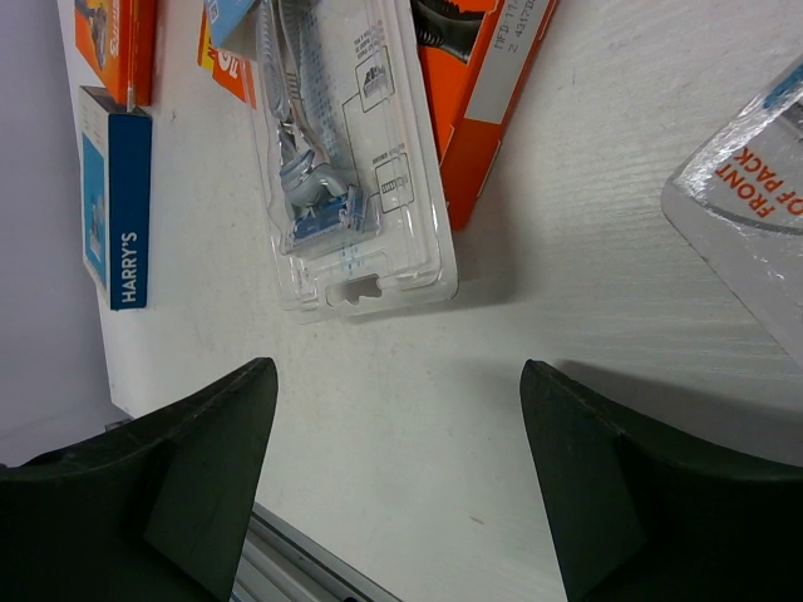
Q: Which sideways direction, right or left, would bring the gripper nearer to the orange pack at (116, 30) as the camera sees it?
A: left
Q: With x growing to the right, is centre_x minus the box at (116, 134)'s x greater than zero?
A: yes
